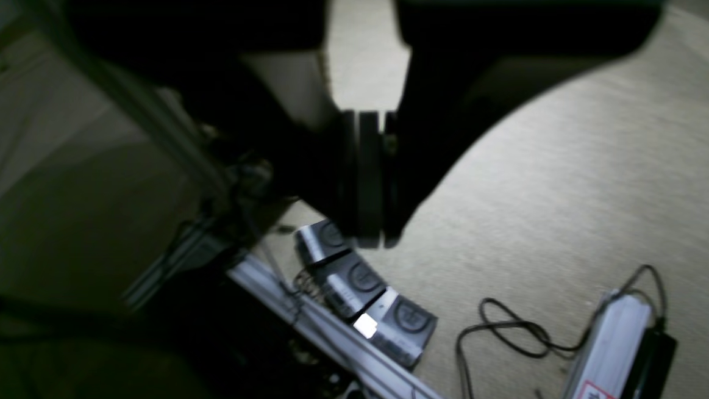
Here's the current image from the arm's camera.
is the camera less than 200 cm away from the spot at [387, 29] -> yep
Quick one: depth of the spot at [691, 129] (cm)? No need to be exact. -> It's about 84 cm away.
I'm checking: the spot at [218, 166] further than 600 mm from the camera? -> yep
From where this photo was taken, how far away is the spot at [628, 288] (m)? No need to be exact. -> Roughly 0.67 m.
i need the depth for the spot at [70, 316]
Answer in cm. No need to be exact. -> 80 cm, roughly.
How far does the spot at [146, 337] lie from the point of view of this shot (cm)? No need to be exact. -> 75 cm, roughly.
